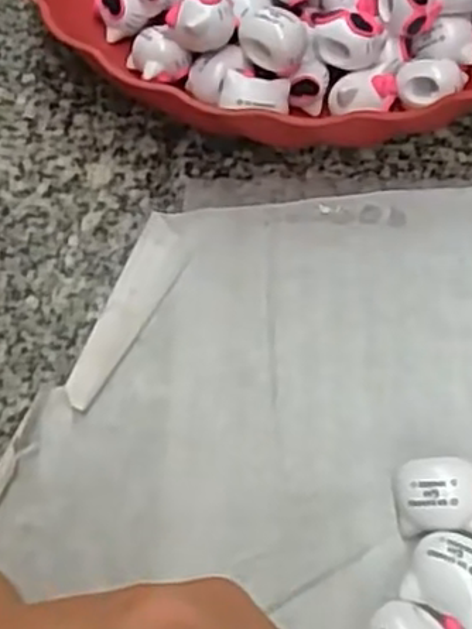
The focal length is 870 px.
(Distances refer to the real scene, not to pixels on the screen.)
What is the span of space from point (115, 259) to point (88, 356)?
0.131ft

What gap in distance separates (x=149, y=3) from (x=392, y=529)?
21.4cm

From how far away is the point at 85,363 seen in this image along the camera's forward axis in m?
0.287

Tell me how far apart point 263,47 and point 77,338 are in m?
0.119

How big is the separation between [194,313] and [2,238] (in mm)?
77

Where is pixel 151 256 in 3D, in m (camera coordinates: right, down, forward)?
(-0.029, -0.020, 0.302)

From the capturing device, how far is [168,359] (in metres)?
0.289

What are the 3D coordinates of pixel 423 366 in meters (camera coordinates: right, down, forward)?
(0.061, 0.017, 0.283)

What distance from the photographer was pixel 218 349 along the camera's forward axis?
0.288 meters

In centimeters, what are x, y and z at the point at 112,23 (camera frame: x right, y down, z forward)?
(-5.0, -11.6, 34.1)

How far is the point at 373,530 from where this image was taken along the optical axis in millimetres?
260

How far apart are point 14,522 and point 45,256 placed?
9.0cm

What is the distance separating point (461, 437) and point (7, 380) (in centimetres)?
14.4

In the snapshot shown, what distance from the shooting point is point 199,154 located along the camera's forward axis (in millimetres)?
329

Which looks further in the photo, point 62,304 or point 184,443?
point 62,304

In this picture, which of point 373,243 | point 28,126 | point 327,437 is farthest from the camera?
point 28,126

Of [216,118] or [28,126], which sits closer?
[216,118]

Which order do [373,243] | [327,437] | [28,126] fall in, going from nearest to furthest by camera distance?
[327,437]
[373,243]
[28,126]

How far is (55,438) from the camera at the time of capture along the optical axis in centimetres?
28.1

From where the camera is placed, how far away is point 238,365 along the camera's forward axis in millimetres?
285

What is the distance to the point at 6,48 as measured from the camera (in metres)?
0.361

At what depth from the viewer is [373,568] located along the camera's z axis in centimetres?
25.7
